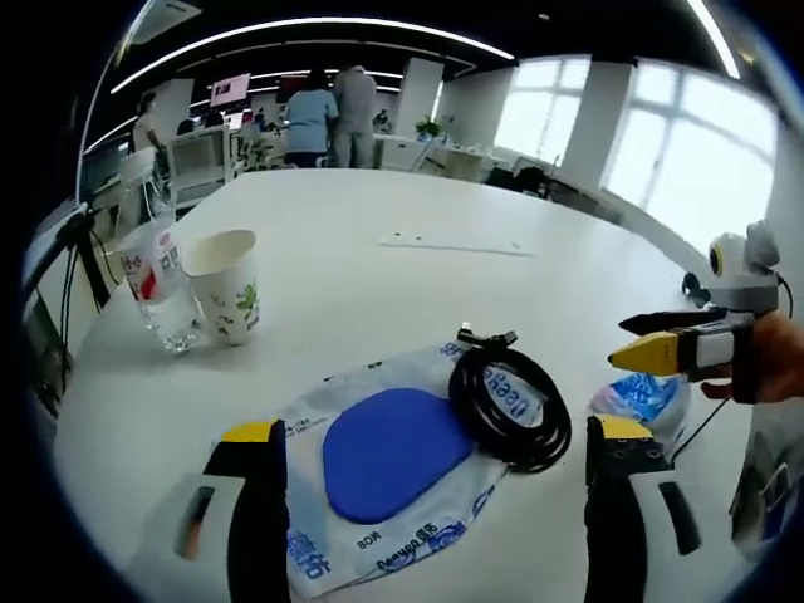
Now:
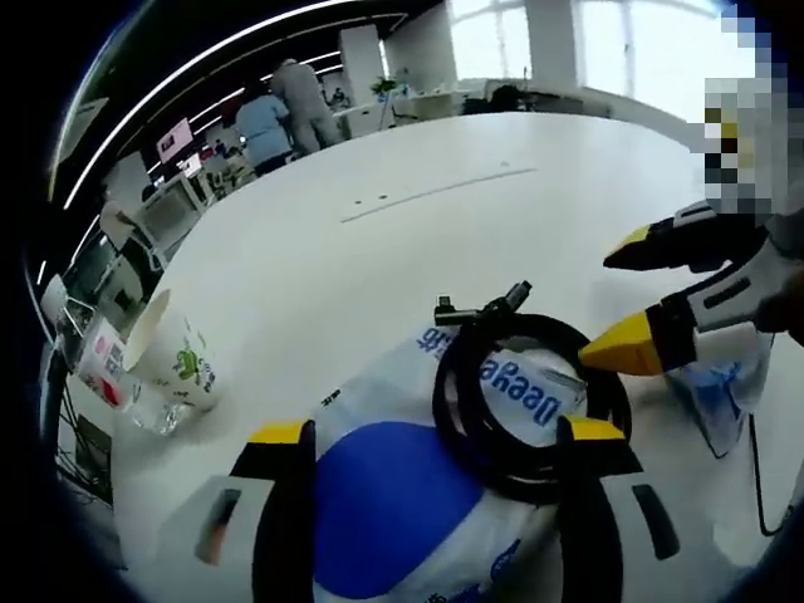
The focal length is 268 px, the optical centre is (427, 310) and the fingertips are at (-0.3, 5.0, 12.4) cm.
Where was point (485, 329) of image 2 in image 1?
[486, 353]
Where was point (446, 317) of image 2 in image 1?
[466, 336]
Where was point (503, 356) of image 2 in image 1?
[496, 369]
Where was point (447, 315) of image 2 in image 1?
[467, 335]
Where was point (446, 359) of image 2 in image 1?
[461, 363]
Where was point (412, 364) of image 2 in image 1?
[435, 361]
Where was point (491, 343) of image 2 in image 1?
[489, 362]
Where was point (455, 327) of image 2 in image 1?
[468, 344]
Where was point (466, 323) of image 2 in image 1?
[476, 345]
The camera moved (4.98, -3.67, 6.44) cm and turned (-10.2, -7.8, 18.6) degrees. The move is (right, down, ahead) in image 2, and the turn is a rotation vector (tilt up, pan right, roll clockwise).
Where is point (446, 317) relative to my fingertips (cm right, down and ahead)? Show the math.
In image 1: (466, 336)
Lens distortion: small
Corrected for the turn = (466, 336) rotated by (10.2, 7.8, -18.6) degrees = (503, 269)
Parallax in x = 503 - 446 = 57 px
Pixels from centre = 503 - 427 = 76 px
Depth = (focal length × move right - pixels from centre × move ahead) / parallax = (268 × 4.98 - 76 × 6.44) / 57 = (1334.64 - 489.44) / 57 = 845.2 / 57 = 14.8 cm
Right of the camera = (x - centre x) × depth / focal length = (446 - 427) × 14.8 / 268 = 1.0 cm
Down from the camera = (y - centre y) × depth / focal length = (317 - 310) × 14.8 / 268 = 0.4 cm
From the fingertips = (right, down, depth) - fingertips = (1.0, 0.4, 14.8) - (-0.3, 5.0, 12.4) = (1.3, -4.6, 2.4) cm
Would closing now pinch that exact spot? no
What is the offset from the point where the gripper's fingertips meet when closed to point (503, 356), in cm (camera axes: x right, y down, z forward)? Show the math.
In image 1: (496, 369)
Lens distortion: small
Corrected for the turn = (496, 369) rotated by (10.2, 7.8, -18.6) degrees = (543, 291)
Parallax in y = 291 - 356 = -65 px
Pixels from centre = 291 - 310 = -19 px
Depth = (focal length × move down - pixels from centre × move ahead) / parallax = (268 × (-3.67) - (-19) × 6.44) / (-65) = (-983.56 - (-122.36)) / (-65) = -861.2 / (-65) = 13.2 cm
Right of the camera ≈ 3.9 cm
Down from the camera ≈ 2.4 cm
From the fingertips = (right, down, depth) - fingertips = (3.9, 2.4, 13.2) - (-0.3, 5.0, 12.4) = (4.2, -2.6, 0.8) cm
Would closing now pinch that exact spot? no
